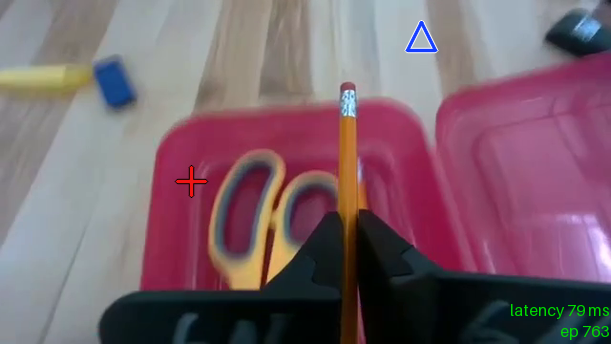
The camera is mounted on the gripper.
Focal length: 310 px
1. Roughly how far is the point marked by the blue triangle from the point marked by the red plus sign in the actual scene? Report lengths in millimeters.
221
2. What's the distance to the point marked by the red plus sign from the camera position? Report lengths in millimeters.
183
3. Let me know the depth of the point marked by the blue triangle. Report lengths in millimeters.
262
